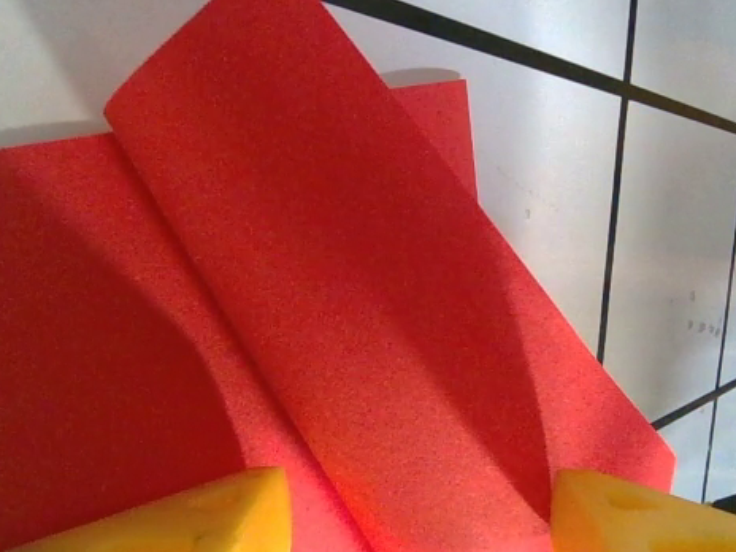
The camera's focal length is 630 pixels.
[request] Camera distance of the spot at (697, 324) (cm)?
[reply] Around 21.1 cm
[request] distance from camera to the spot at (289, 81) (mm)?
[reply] Around 76 mm
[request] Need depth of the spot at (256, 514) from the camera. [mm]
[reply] Around 79 mm
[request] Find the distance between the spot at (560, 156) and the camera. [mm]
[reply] Around 141 mm
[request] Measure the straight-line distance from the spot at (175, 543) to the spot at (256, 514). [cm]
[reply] Around 1.0 cm
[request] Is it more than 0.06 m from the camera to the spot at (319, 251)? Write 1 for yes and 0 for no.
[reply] 1
